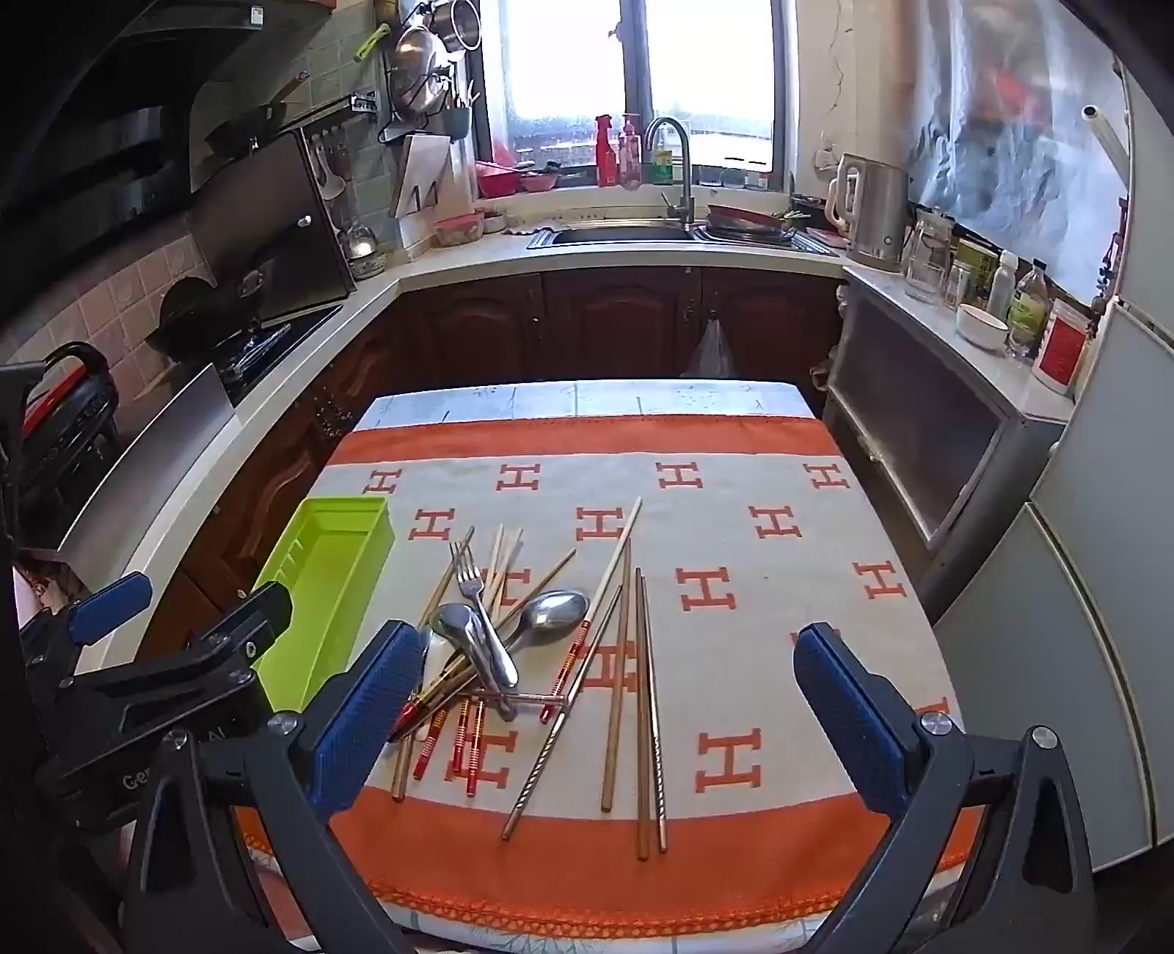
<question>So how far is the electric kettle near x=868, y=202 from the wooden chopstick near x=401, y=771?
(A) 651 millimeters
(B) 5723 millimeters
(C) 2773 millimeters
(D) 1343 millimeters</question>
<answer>D</answer>
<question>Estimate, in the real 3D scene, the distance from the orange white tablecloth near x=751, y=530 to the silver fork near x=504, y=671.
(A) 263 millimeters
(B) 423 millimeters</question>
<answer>A</answer>
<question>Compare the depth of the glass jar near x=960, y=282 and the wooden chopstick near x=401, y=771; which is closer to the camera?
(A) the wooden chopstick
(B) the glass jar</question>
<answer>A</answer>
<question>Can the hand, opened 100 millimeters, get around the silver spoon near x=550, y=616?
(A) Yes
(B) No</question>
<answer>A</answer>
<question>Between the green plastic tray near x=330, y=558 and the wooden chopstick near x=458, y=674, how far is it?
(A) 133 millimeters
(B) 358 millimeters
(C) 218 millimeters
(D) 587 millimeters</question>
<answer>C</answer>
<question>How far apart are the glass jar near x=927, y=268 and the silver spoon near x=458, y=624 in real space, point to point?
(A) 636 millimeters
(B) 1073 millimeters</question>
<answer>B</answer>
